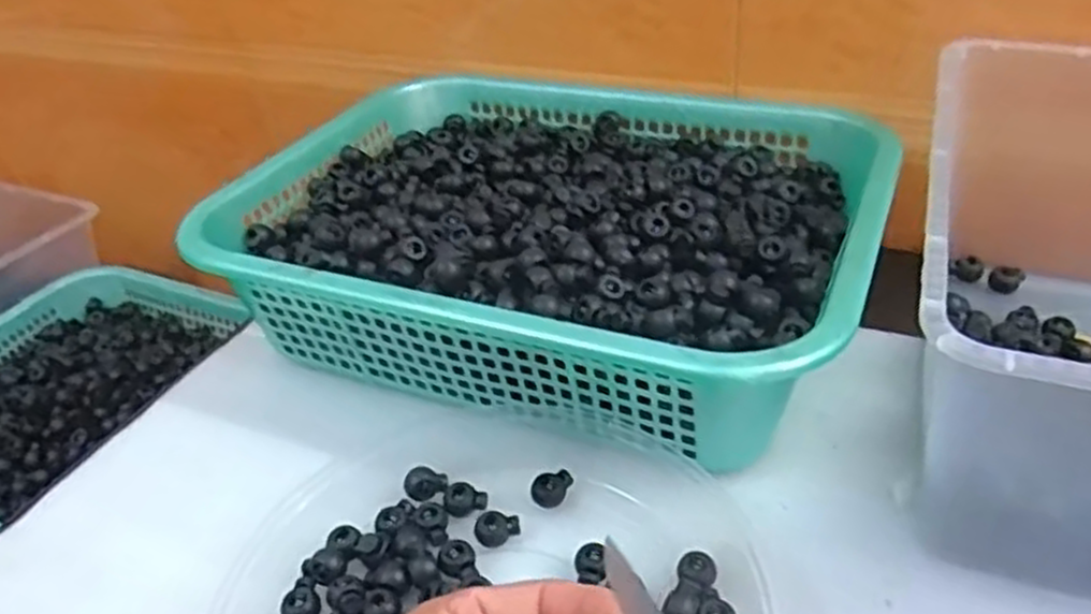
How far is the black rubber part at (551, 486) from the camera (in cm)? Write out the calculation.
Edges: (531, 484), (573, 484)
Actual size: about 2.2 cm
Size in pixels = 573 - 531 = 42 px
Focal length: about 850 px
Depth = focal length * actual size / size in pixels = 850 * 2.2 / 42 = 44.5 cm
